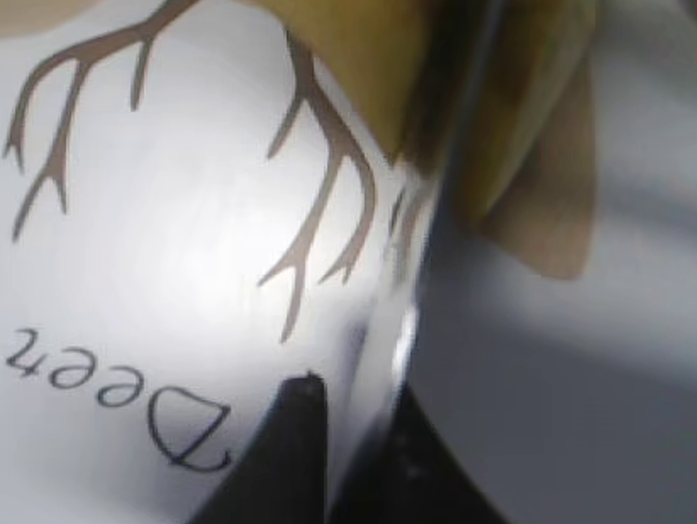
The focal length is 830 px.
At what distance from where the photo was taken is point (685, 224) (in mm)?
149

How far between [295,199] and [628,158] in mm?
60

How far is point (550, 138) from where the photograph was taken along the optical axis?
0.492 feet

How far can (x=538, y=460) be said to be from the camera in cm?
15.6

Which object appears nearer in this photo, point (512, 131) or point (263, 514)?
point (263, 514)

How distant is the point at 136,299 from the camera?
6.34 inches

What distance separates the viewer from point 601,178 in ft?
0.49

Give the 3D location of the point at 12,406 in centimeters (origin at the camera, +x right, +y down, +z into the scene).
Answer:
(-6.7, 2.9, 16.6)

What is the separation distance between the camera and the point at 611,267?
0.15 meters

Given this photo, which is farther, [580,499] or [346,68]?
[580,499]

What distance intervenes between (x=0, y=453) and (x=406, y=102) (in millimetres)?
108

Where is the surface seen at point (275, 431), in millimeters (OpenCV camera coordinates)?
(-9, 20, 101)

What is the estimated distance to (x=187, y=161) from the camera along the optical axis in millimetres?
157

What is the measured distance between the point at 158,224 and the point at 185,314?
1.8 cm

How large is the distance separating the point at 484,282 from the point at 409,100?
0.04 metres

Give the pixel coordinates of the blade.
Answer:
[473, 31]

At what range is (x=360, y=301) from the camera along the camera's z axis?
157 millimetres
